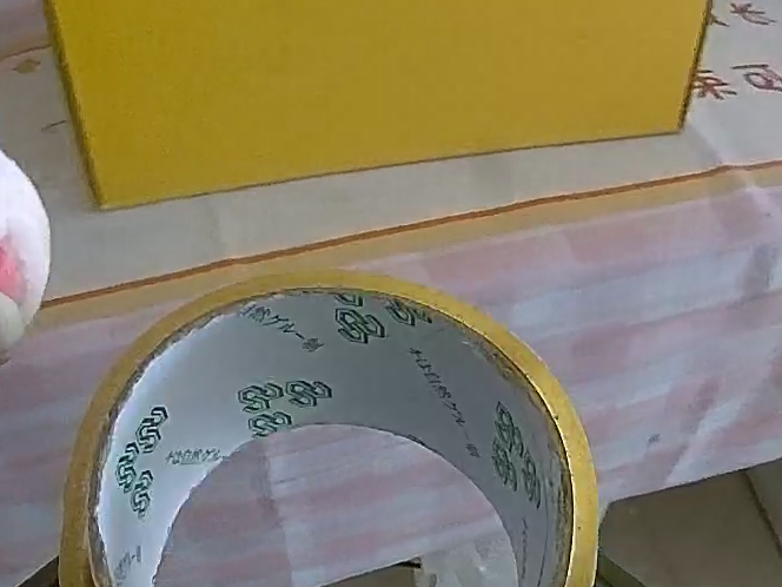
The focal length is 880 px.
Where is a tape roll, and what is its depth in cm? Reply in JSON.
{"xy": [253, 360], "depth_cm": 14.5}
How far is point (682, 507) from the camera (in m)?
1.07
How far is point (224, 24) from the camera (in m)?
0.27
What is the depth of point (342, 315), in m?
0.14
